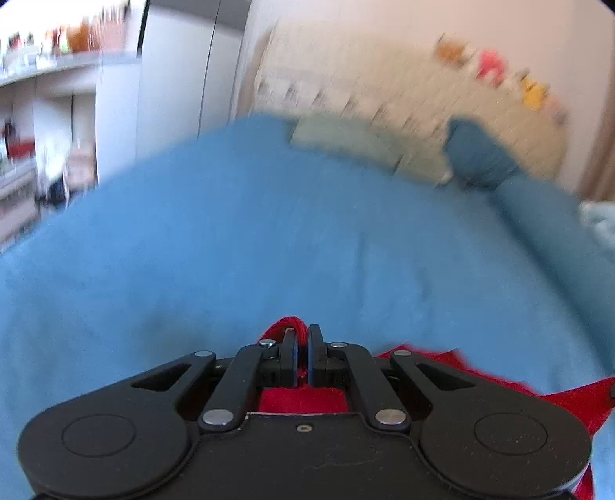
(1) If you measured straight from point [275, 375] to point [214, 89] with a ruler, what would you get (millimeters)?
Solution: About 1442mm, straight-line.
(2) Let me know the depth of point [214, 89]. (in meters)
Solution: That's 1.204m.
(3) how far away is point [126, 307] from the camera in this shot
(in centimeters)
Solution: About 29.6cm from the camera.
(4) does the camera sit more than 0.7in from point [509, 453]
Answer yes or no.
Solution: yes
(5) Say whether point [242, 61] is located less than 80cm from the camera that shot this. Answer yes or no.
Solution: no
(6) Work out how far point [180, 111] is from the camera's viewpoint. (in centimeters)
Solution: Depth: 100.1cm.
